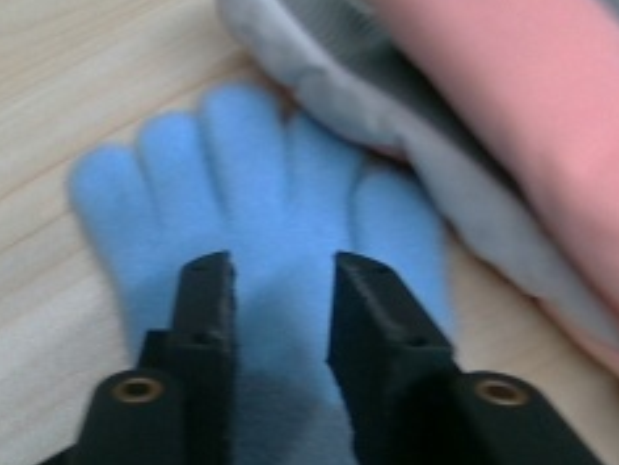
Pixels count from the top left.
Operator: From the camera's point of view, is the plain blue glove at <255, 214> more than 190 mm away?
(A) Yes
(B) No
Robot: B
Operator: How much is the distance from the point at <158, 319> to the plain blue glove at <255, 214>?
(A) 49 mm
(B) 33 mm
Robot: B
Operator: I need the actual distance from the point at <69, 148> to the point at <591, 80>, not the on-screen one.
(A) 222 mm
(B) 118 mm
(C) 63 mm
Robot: B
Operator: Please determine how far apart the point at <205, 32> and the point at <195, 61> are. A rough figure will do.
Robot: 11 mm
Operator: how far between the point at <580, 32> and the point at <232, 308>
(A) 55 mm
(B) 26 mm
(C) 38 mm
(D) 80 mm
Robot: D
